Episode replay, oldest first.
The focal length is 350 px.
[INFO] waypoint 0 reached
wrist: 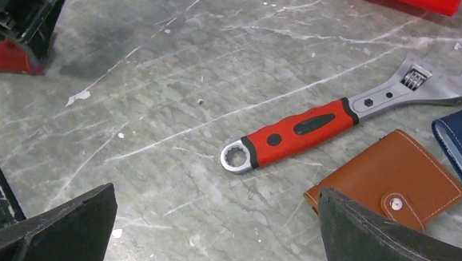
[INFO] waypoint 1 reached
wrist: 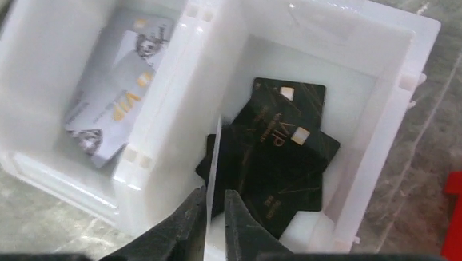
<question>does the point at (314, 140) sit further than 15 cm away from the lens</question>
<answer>yes</answer>
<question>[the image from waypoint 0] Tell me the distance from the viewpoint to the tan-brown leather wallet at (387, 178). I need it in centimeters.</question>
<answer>29.0 cm</answer>
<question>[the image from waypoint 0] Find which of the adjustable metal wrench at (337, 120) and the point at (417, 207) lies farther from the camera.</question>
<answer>the adjustable metal wrench at (337, 120)</answer>
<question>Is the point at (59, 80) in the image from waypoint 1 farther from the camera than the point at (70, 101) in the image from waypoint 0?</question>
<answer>no</answer>
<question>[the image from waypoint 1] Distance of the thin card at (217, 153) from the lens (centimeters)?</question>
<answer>25.9 cm</answer>
